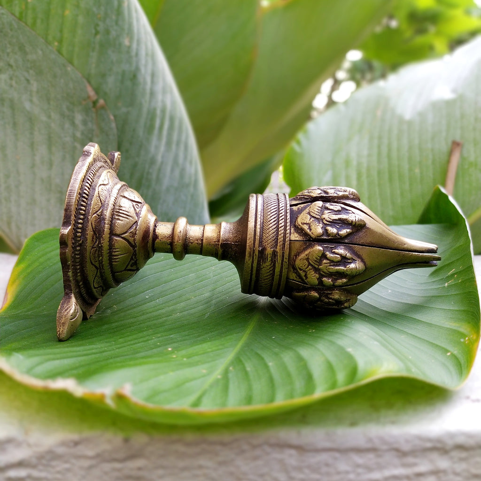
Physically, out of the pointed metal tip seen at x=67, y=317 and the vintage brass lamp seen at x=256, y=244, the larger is the vintage brass lamp.
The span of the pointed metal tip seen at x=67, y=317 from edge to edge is one centimetre.
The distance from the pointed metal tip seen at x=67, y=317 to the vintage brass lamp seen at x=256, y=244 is eight centimetres.
